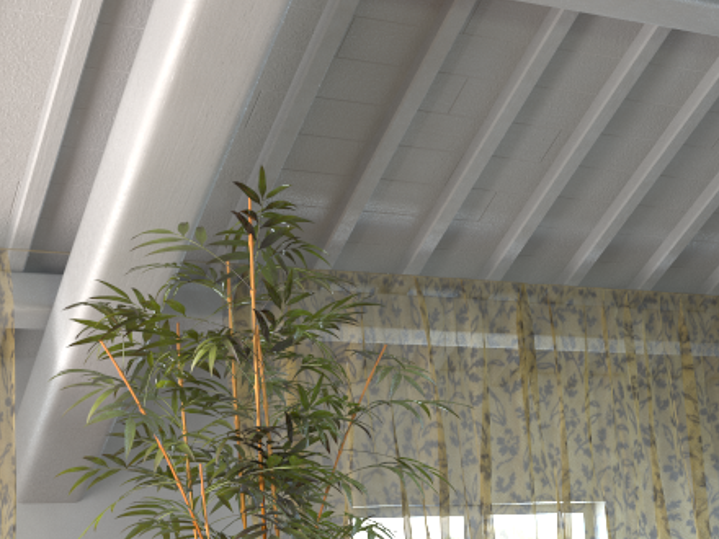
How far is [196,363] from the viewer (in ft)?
15.7

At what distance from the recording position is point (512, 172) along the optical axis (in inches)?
245

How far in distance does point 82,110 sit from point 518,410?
6.83 meters

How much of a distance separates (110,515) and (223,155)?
228cm

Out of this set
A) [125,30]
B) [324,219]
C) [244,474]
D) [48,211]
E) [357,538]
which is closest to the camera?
[244,474]

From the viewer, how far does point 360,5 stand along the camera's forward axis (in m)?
5.30

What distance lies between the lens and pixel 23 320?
5.90 meters

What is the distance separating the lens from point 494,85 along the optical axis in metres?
5.78

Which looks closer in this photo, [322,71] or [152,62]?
[152,62]

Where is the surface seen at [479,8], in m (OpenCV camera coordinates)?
(0.45, -0.96, 5.44)

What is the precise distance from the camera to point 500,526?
37.3ft

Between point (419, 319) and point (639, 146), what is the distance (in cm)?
545

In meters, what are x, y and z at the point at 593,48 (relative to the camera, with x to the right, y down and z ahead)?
(0.92, -0.87, 5.73)

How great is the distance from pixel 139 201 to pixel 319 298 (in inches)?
253

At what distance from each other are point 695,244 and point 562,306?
483 centimetres

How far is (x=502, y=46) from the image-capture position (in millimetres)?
5620

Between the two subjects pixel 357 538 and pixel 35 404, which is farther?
pixel 357 538

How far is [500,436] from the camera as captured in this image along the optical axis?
38.1 ft

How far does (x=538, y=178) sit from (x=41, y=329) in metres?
2.17

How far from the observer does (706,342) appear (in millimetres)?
11866

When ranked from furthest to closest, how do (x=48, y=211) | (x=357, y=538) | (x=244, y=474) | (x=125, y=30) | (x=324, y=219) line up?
(x=357, y=538)
(x=324, y=219)
(x=48, y=211)
(x=125, y=30)
(x=244, y=474)

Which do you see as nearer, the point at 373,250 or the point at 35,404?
the point at 35,404

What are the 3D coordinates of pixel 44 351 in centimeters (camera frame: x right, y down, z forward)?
(-125, 33, 590)
